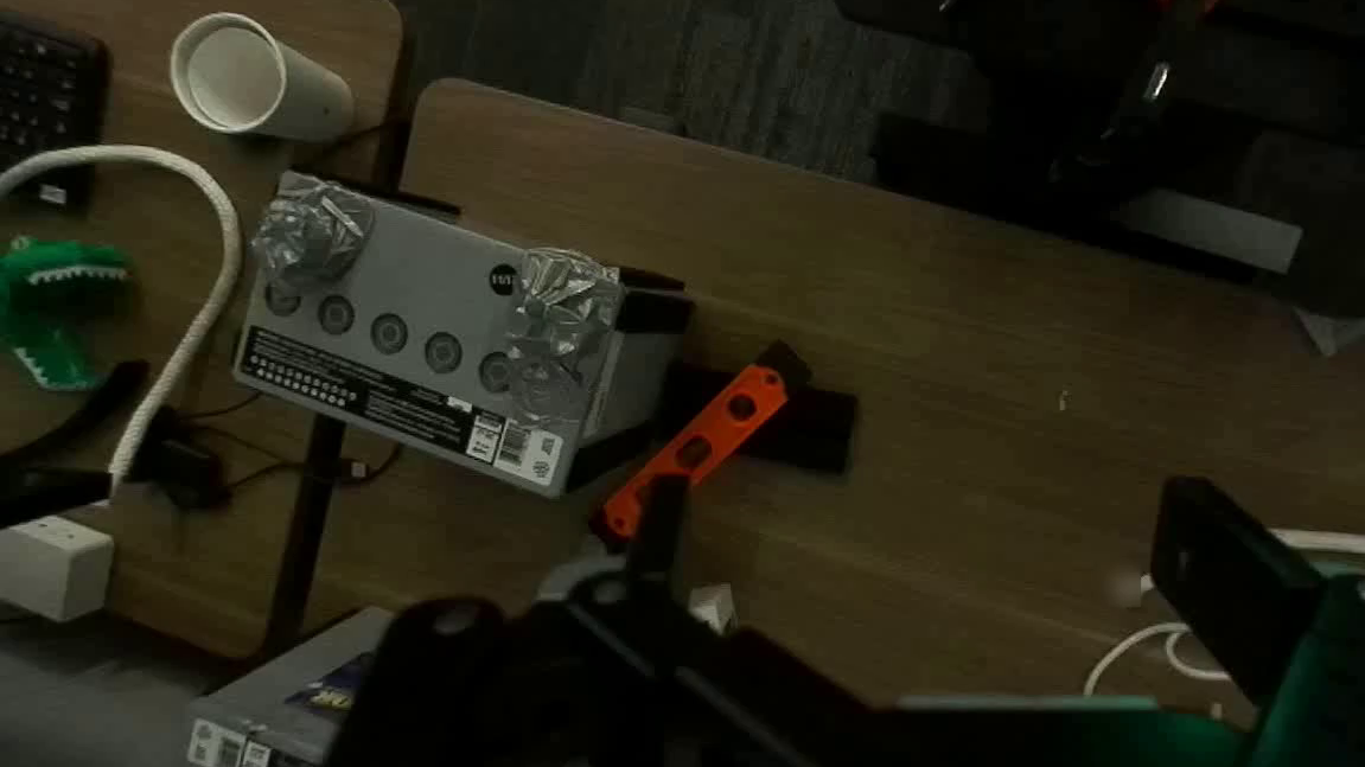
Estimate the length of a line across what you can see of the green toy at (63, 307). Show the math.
True span ≈ 13.3 cm
Endpoints: (57, 392), (68, 240)
Span in the image = √((68 − 57)² + (392 − 240)²) = 152 px
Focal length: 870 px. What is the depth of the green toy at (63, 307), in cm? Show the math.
Distance from the camera = focal length × true span ÷ span in the image = 870 × 13.3 ÷ 152 = 76.1 cm
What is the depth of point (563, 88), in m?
1.452
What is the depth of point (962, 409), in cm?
69.6
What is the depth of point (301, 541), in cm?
80.0
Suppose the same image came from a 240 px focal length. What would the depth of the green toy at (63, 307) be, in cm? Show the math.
Distance from the camera = focal length × true span ÷ span in the image = 240 × 13.3 ÷ 152 = 21.0 cm
